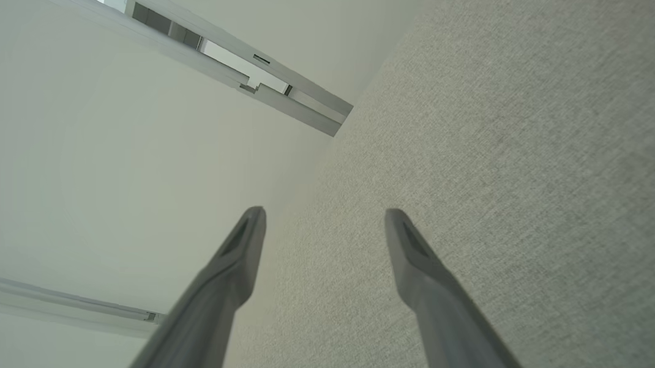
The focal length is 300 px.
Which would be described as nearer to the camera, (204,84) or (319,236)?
(319,236)

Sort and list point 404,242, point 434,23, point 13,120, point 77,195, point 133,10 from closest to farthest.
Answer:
1. point 404,242
2. point 434,23
3. point 133,10
4. point 13,120
5. point 77,195

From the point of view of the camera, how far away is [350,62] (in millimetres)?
670

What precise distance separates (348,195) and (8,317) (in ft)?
3.888

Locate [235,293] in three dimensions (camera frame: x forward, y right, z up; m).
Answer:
(0.080, -0.025, -0.030)

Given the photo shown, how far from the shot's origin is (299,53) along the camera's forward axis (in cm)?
64.6

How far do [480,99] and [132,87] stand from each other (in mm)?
706

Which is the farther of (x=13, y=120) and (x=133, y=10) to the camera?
(x=13, y=120)

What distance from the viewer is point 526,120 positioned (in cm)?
17.6

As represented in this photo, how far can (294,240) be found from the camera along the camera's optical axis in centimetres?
39.7

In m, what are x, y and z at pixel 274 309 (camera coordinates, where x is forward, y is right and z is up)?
(0.367, -0.065, -0.155)

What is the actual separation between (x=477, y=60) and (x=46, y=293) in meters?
1.400

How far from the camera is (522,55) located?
0.642 ft

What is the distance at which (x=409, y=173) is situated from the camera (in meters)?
0.243

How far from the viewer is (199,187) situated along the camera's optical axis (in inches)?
32.09

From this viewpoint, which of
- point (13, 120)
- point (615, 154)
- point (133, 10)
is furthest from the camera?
point (13, 120)

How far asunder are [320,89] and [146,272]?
83.1 centimetres

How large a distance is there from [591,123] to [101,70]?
79.7 cm

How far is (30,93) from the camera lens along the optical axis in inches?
24.40

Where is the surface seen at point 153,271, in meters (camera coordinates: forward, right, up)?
(0.974, -0.581, -0.293)

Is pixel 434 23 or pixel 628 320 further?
pixel 434 23

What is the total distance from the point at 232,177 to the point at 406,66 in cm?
60.0

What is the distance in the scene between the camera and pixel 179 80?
25.73 inches
